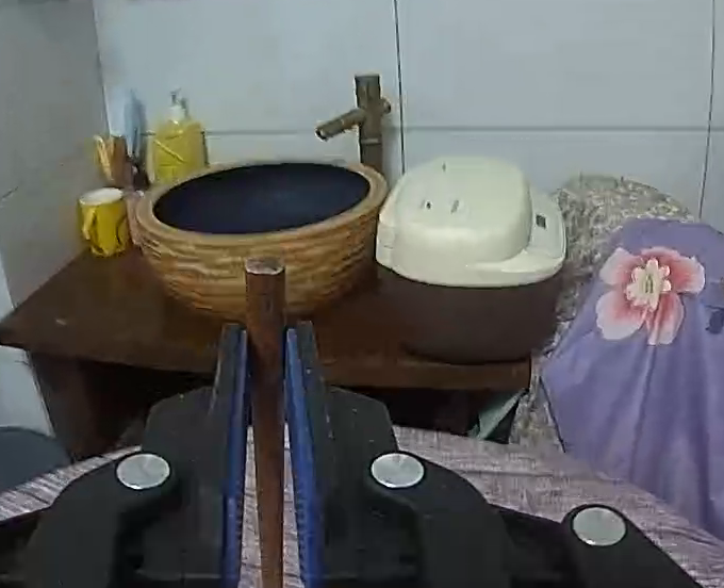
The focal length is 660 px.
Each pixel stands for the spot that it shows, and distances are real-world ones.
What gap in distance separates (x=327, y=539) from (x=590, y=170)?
1.195m

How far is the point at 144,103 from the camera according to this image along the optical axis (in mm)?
1206

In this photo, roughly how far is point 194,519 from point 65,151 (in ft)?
3.855

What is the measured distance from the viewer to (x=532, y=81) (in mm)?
1100

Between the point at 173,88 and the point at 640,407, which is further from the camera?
the point at 173,88

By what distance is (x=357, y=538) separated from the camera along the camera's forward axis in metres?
0.079

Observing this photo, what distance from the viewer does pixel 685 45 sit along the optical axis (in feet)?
3.370

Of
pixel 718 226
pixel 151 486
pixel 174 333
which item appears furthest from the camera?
pixel 718 226

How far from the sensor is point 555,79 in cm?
109.3

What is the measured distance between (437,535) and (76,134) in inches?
48.10

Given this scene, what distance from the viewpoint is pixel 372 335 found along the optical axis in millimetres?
885

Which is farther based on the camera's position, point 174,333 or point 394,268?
point 174,333

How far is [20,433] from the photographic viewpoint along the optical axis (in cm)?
106.7

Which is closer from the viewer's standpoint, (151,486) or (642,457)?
(151,486)

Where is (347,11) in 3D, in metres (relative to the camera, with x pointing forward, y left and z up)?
(1.080, 0.017, 0.495)

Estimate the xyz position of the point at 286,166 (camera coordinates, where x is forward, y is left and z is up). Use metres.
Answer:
(1.128, 0.131, 0.222)

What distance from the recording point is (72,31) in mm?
1063

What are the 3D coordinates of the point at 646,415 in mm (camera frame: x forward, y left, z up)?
(750, -353, -160)

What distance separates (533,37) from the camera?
1.063 metres

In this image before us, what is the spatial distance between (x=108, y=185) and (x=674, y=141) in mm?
1111

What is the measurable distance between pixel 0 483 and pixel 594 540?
1116mm

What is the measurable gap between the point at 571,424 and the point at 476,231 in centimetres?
28.0

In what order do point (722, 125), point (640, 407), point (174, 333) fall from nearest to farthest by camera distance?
point (640, 407), point (174, 333), point (722, 125)
